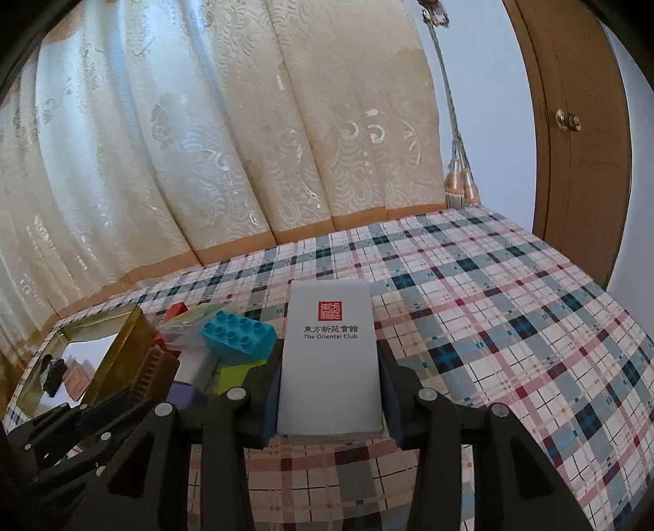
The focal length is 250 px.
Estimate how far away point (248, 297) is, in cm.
29.7
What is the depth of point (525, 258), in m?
0.24
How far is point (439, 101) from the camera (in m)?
0.33
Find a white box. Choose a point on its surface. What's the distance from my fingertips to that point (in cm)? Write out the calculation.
Where the fingertips would meet: pixel (331, 350), depth ≈ 12.9 cm
White box: pixel (330, 395), depth ≈ 9.1 cm
Forward = object depth - fingertip depth = 9.1 - 12.9 = -3.8 cm
Right of the fingertips ≈ -0.1 cm
Down from the fingertips ≈ 0.8 cm
Distance = √(forward² + right² + down²) = √((-3.8)² + (-0.1)² + 0.8²) = 3.9 cm
